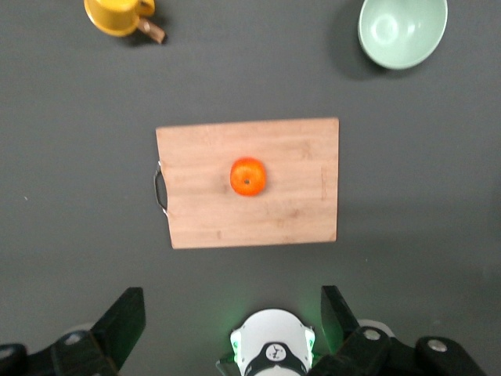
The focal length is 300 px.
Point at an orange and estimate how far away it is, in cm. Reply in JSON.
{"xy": [248, 176], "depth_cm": 51.4}
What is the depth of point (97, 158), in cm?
57.5
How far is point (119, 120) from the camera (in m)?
0.557
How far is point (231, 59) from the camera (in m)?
0.530
